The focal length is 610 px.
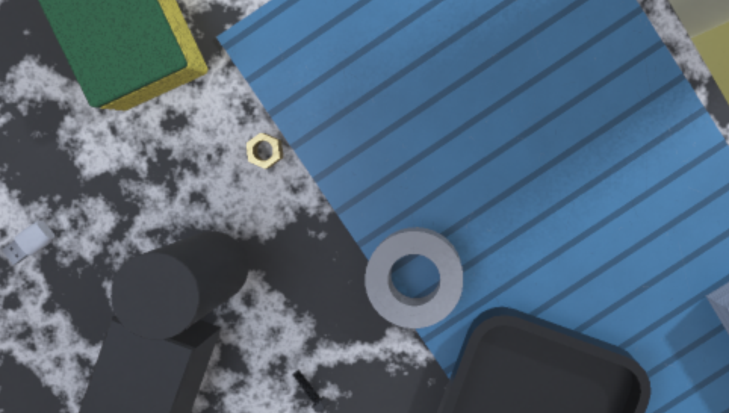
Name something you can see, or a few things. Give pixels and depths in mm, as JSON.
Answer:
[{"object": "cylinder", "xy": [177, 283], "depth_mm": 328}, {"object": "bolt", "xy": [310, 392], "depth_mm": 400}, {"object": "nut", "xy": [256, 156], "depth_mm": 390}]

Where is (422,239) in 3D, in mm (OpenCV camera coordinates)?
(36, 20, 365)

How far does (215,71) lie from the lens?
0.394m

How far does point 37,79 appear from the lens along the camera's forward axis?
0.410 metres

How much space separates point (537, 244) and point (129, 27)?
0.271 meters

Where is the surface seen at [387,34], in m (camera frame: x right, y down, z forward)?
(0.016, -0.107, 0.374)

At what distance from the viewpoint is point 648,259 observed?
365 mm

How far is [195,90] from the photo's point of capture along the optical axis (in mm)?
397

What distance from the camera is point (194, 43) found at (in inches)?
15.34

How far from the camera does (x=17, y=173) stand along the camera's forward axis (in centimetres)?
41.8

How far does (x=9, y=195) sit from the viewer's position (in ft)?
1.379

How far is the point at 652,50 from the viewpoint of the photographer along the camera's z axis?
1.156ft
